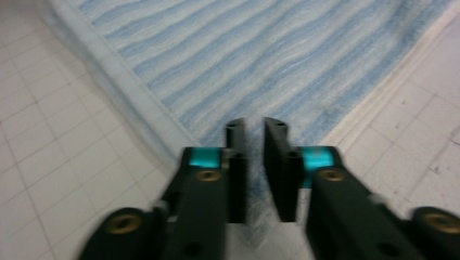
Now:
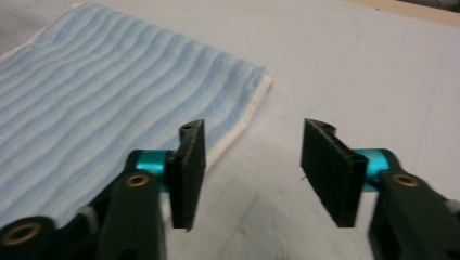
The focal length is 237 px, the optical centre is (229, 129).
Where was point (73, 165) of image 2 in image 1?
[252, 55]
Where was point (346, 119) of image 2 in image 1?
out of view
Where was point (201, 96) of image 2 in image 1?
[378, 14]
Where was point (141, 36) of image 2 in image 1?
out of view
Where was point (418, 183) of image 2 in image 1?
on the gripper
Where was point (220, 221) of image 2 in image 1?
[428, 129]
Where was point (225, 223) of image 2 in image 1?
[434, 132]
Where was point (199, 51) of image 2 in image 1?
out of view
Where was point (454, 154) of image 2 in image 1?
out of view
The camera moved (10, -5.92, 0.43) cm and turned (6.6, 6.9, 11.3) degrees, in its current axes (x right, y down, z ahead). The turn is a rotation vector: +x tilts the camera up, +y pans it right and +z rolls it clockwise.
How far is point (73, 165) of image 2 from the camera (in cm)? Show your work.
Match in image 1: (252, 55)
Lens distortion: small
Corrected for the turn = (252, 55) rotated by (-6.6, -6.9, -11.3) degrees = (211, 84)
Shift in x = 211 - 73 = 138 px
Pixels from centre = 211 - 229 = -18 px
Depth = (focal length * move right - pixels from centre * move ahead) / shift = (237 * 10 - (-18) * 0.43) / 138 = (2370 - (-7.74)) / 138 = 2377.74 / 138 = 17.2 cm
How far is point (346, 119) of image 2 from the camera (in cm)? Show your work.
Match in image 1: out of view, so can't triangulate
Depth by eye ≈ 17.8 cm
